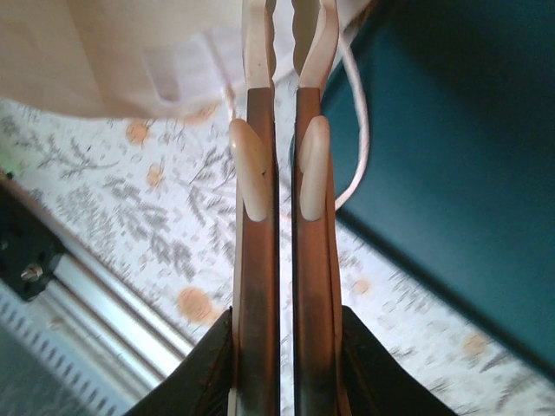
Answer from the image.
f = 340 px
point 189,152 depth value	0.249 meters
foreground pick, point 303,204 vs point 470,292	point 303,204
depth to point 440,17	0.188 meters
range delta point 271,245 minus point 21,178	-0.223 meters
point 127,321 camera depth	0.282 meters
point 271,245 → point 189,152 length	0.190 meters
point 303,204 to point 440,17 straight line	0.175 meters
